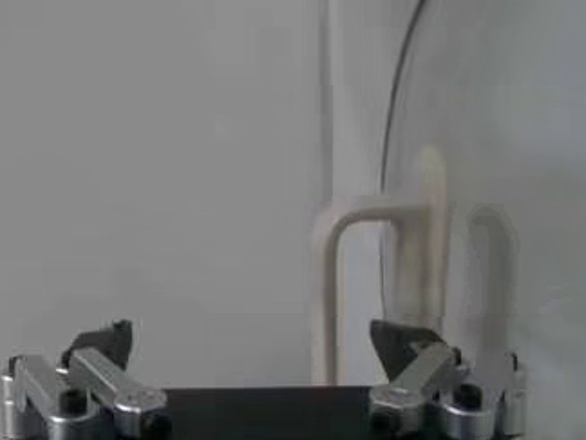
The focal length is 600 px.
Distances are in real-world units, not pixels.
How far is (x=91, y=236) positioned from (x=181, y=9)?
0.735 ft

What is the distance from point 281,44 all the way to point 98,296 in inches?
11.50

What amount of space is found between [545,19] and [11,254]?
0.497m

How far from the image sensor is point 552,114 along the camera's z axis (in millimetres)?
196

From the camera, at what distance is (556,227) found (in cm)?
19.8

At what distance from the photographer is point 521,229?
21.9 cm

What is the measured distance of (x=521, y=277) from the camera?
222 mm

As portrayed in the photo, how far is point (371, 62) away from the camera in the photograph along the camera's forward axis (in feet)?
1.307

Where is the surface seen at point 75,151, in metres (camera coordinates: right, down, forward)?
(-0.201, -0.063, 0.525)

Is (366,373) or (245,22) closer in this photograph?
(366,373)

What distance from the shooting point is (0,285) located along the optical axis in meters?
0.544

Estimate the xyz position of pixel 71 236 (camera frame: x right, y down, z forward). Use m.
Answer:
(-0.210, 0.016, 0.542)

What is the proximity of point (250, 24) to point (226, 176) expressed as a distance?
13.9 cm

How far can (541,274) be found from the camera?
20.9 centimetres

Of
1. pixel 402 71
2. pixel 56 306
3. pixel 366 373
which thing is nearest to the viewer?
pixel 402 71

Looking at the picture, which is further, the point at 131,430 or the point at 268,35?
the point at 268,35

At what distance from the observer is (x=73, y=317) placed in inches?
22.06
